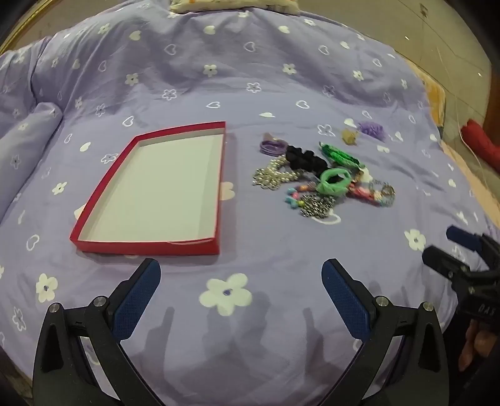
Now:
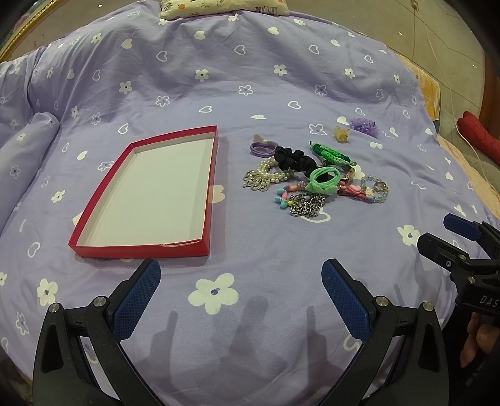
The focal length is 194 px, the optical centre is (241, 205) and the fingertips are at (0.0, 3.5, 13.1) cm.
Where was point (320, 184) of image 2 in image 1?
[330, 186]
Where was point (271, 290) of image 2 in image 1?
[284, 291]
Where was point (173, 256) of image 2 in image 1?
[182, 254]
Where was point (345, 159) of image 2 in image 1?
[354, 162]
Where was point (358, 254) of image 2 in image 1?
[368, 257]
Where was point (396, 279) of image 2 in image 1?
[403, 281]
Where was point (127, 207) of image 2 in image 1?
[132, 201]
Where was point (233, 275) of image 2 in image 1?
[246, 275]
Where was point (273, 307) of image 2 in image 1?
[286, 309]
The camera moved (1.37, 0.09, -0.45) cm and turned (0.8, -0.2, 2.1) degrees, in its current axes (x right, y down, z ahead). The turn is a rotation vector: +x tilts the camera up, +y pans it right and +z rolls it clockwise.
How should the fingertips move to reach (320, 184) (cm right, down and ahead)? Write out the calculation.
Match in image 1: (330, 186)
Lens distortion: too large to triangulate
Depth ≈ 24.1 cm
Right of the camera ≈ 10.5 cm
Down from the camera ≈ -2.8 cm
Offset = (right, down, depth) − fingertips = (10.5, -2.8, 24.1) − (0.0, 3.5, 13.1) = (10.5, -6.3, 11.0) cm
If I closed now, would that point be between the fingertips? no
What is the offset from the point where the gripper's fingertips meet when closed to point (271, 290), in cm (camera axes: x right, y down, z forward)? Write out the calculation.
Match in image 1: (284, 291)
Lens distortion: too large to triangulate
Depth ≈ 15.1 cm
Right of the camera ≈ 2.6 cm
Down from the camera ≈ 7.2 cm
Offset = (right, down, depth) − fingertips = (2.6, 7.2, 15.1) − (0.0, 3.5, 13.1) = (2.6, 3.7, 2.0) cm
If I closed now, would that point be between the fingertips? no
